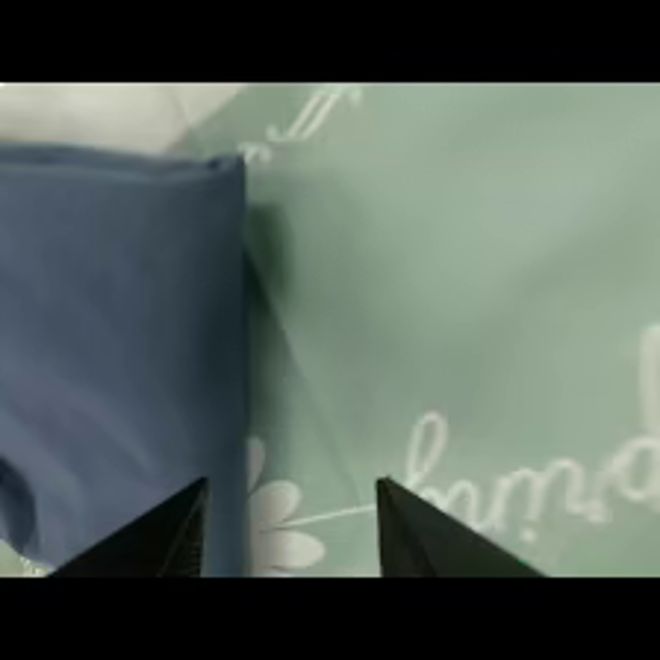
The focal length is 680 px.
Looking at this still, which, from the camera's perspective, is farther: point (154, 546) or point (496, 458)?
point (496, 458)

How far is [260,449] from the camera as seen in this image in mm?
260

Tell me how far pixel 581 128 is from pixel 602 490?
0.322ft

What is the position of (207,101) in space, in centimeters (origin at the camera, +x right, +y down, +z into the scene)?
(-2.7, -9.1, 23.3)

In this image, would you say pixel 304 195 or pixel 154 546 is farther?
pixel 304 195

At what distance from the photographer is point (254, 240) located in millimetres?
236

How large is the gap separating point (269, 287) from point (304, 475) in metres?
0.071

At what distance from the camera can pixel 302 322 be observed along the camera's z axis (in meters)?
0.234

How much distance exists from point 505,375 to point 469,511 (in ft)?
0.156

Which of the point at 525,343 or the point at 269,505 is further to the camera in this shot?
the point at 269,505

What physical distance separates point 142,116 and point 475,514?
7.23 inches

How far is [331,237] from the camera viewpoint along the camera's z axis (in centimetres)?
22.0

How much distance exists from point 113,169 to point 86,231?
0.081 feet

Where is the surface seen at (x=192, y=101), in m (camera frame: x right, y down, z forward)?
(-0.033, -0.093, 0.236)

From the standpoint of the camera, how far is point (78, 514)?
30.8 centimetres

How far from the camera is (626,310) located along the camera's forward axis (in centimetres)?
17.5

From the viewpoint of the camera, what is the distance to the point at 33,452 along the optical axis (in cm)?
30.3

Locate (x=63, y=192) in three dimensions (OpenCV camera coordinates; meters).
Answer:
(-0.083, -0.065, 0.252)

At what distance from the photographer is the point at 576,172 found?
0.174 metres

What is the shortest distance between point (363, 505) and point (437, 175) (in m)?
0.115

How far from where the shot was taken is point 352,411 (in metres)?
0.231
